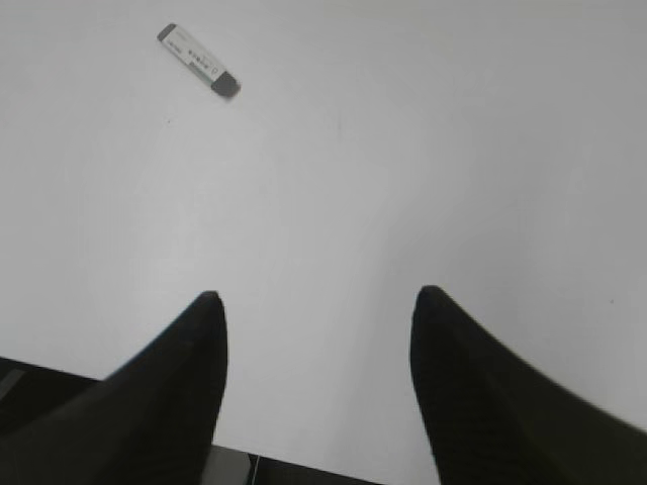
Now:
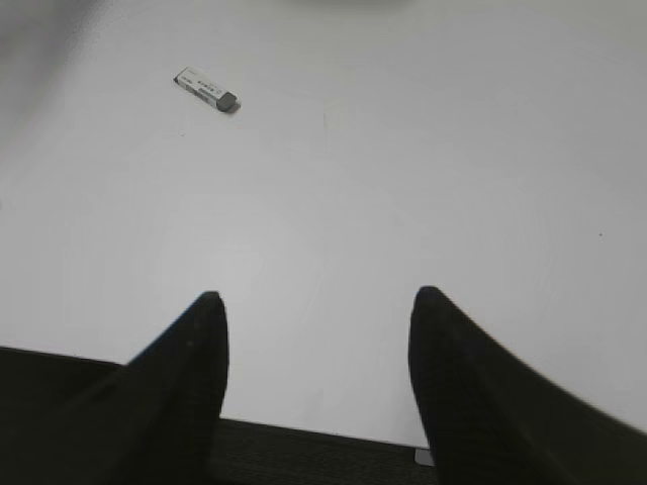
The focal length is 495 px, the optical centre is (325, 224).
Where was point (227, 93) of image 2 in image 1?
[225, 73]
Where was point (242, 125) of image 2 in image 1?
[240, 113]
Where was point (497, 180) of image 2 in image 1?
[518, 224]
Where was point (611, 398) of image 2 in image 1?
hidden
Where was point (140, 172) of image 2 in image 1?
[122, 167]
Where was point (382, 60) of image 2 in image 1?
[418, 39]
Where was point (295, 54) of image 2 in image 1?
[312, 14]
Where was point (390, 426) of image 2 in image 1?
[366, 466]
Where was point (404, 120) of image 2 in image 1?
[431, 133]
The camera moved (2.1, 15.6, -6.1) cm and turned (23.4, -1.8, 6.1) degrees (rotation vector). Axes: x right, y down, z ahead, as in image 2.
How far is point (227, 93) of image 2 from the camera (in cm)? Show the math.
Same point in image 1: (225, 73)
Lens distortion: small
Corrected for the turn = (225, 73) rotated by (-23.4, 1.8, -6.1) degrees = (240, 290)
Disparity in y = 290 - 93 = 197 px
Pixels from centre = 290 - 224 = 66 px
Depth = (focal length * move down - pixels from centre * move ahead) / disparity = (495 * 15.6 - 66 * (-6.1)) / 197 = (7722 - (-402.6)) / 197 = 8124.6 / 197 = 41.2 cm
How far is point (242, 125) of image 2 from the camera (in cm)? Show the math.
Same point in image 1: (240, 113)
Lens distortion: small
Corrected for the turn = (240, 113) rotated by (-23.4, 1.8, -6.1) degrees = (256, 327)
Disparity in y = 327 - 125 = 202 px
Pixels from centre = 327 - 224 = 103 px
Depth = (focal length * move down - pixels from centre * move ahead) / disparity = (495 * 15.6 - 103 * (-6.1)) / 202 = (7722 - (-628.3)) / 202 = 8350.3 / 202 = 41.3 cm
